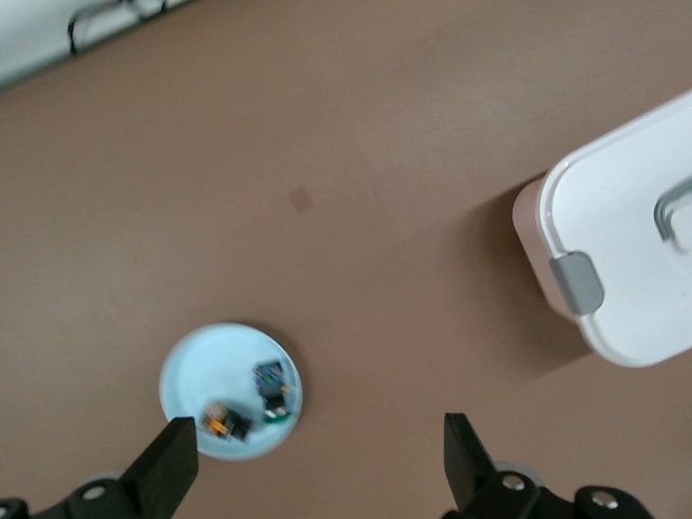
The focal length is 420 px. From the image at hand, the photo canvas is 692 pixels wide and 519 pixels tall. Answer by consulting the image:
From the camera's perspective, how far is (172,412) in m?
0.557

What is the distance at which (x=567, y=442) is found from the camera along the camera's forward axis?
0.586 metres

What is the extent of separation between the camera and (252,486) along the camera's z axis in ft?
1.917

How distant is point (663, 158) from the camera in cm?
39.8

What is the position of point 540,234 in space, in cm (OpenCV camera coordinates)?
(19.0, -3.0, 41.7)

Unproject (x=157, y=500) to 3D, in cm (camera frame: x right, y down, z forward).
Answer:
(-5.5, 6.8, 11.9)

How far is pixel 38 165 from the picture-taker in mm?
540

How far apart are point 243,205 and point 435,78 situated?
0.299 metres

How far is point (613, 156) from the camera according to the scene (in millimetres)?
397

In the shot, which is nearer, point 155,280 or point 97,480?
point 97,480

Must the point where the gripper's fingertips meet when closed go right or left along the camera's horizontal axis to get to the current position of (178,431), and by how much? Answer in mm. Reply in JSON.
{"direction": "left", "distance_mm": 45}

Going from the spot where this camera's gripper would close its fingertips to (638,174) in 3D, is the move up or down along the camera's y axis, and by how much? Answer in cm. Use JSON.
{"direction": "up", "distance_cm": 14.8}

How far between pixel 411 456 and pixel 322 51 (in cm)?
55.9

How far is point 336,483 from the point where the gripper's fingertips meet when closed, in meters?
0.489

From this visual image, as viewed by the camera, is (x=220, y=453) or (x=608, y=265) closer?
(x=608, y=265)

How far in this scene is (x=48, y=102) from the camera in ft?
1.751

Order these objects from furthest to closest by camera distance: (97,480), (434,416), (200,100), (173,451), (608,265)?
(434,416) → (200,100) → (608,265) → (173,451) → (97,480)

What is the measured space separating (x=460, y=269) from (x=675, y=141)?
0.867ft

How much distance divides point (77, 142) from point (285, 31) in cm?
30.5

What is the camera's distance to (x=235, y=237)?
0.553m

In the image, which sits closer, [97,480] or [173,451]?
[97,480]

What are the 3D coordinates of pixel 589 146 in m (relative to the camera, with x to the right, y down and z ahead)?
(0.232, -0.113, 0.401)

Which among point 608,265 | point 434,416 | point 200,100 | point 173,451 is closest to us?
point 173,451

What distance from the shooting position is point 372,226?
1.824 ft

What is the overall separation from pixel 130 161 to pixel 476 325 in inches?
20.01

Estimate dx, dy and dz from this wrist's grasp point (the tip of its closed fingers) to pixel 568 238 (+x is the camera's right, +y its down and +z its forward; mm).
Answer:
(222, -87, 239)

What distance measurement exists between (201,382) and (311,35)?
18.88 inches
